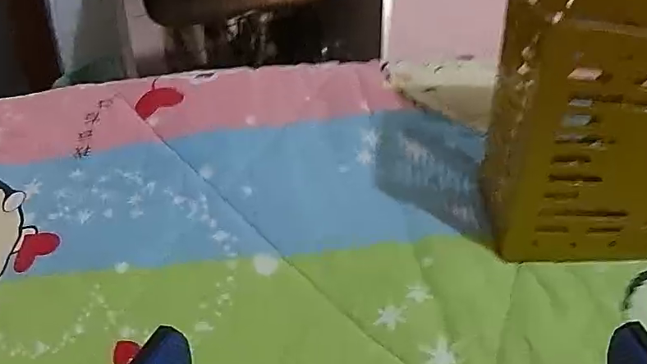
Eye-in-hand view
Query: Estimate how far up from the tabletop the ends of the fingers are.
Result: 7.9 cm
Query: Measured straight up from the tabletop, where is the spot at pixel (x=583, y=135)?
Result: 7.1 cm
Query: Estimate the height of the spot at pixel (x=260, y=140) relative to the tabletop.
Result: 0.0 cm
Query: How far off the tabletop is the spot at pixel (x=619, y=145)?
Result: 6.8 cm
